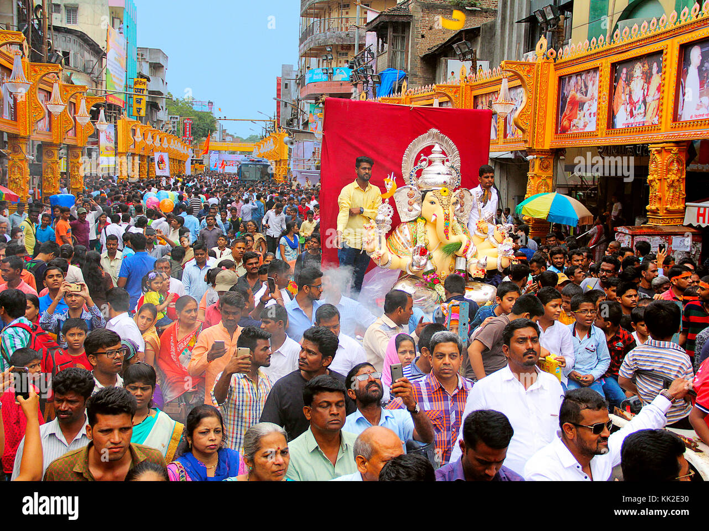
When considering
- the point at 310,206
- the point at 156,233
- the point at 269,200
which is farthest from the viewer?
the point at 269,200

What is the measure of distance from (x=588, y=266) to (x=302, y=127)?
4702 centimetres

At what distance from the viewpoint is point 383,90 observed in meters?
31.0

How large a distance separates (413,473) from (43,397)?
2537mm

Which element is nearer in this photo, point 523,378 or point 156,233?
point 523,378

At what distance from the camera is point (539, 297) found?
542 cm

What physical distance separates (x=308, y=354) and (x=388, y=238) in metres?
4.00

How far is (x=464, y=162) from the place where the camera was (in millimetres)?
9177

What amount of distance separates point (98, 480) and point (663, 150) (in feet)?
35.2

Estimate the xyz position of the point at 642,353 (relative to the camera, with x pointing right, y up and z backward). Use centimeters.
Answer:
(203, -62, -468)

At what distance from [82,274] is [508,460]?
529cm

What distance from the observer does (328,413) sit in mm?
3557

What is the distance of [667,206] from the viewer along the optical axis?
11.2 m

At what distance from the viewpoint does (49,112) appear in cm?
2075

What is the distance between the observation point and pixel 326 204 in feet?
28.0

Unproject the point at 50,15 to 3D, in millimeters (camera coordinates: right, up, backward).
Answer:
(-11563, 9504, -25363)

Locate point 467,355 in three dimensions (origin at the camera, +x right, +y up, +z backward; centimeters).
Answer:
(89, -71, -528)

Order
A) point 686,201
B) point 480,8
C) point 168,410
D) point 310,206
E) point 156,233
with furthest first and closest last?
1. point 480,8
2. point 310,206
3. point 686,201
4. point 156,233
5. point 168,410

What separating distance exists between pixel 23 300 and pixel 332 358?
2532mm

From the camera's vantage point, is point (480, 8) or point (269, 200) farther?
point (480, 8)

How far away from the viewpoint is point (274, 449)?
3194 millimetres

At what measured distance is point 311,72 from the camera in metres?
41.1
